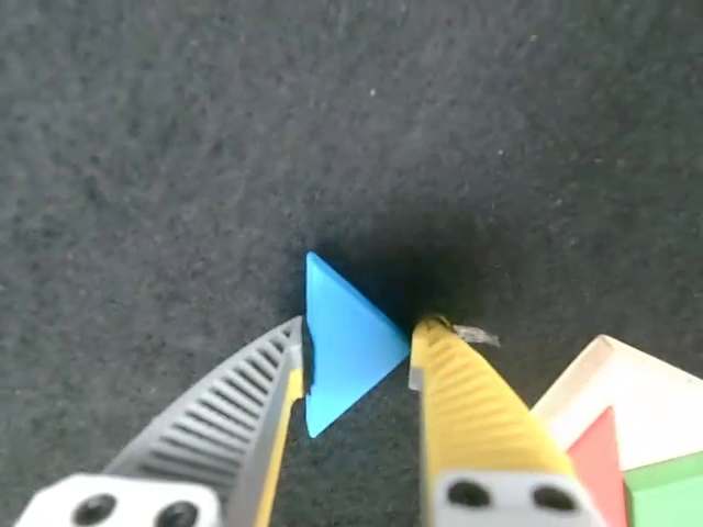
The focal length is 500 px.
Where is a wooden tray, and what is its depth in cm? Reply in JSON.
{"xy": [599, 368], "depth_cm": 12.4}
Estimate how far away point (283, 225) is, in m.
0.107
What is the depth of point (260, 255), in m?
0.110
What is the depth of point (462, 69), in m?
0.093
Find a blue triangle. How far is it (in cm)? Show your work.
Location: (343, 346)
Edge pixels: (312, 344), (408, 341)
Size in the image = √((408 − 312)² + (344 − 341)²) = 96 px
True size ≈ 2.2 cm
Distance = focal length × true size ÷ size in the image = 500 × 2.2 ÷ 96 = 11.5 cm
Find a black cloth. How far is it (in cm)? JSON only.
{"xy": [220, 132], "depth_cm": 9.7}
